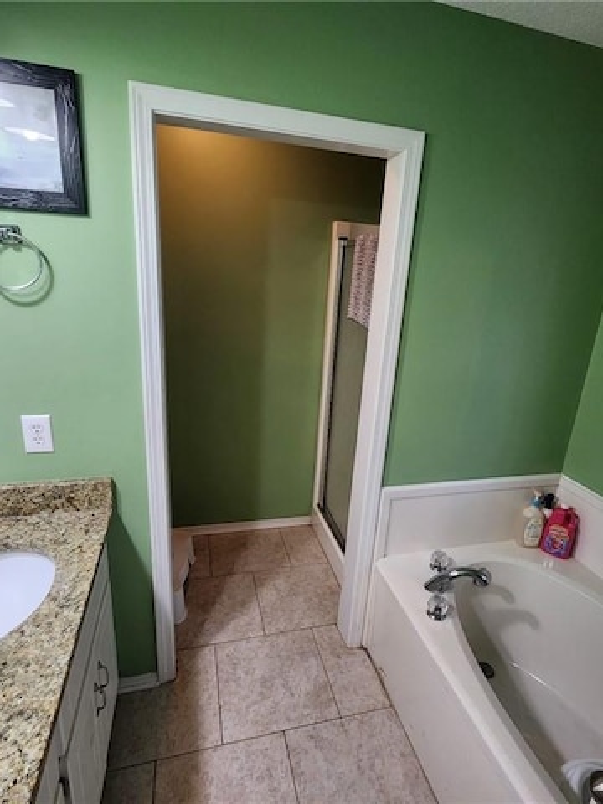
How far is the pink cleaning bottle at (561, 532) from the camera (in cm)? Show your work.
Opposite edges: (567, 506), (554, 557)
Actual span ≈ 22.9 cm
Span in the image = √((567 - 554)² + (557 - 506)²) = 53 px
Focal length ≈ 420 px
Distance from the camera = focal length × actual span / span in the image = 420 × 22.9 / 53 = 181.5 cm
